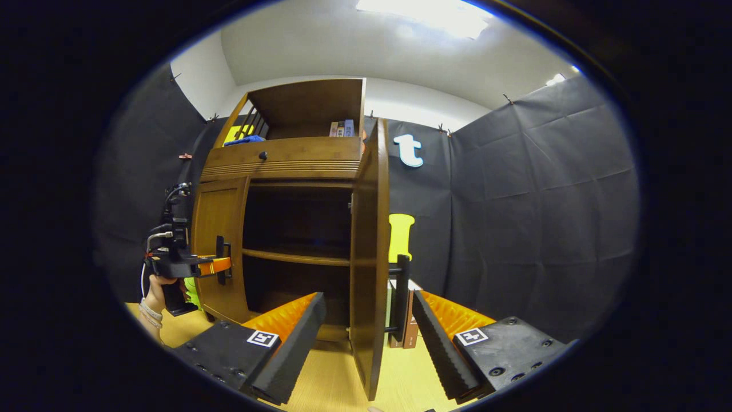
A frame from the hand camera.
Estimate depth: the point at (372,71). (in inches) 68.2 in
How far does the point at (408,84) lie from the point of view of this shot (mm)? 1853 mm
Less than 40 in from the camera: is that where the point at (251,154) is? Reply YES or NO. YES
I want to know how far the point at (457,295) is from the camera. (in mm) 900 mm
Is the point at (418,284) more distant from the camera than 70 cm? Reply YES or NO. YES
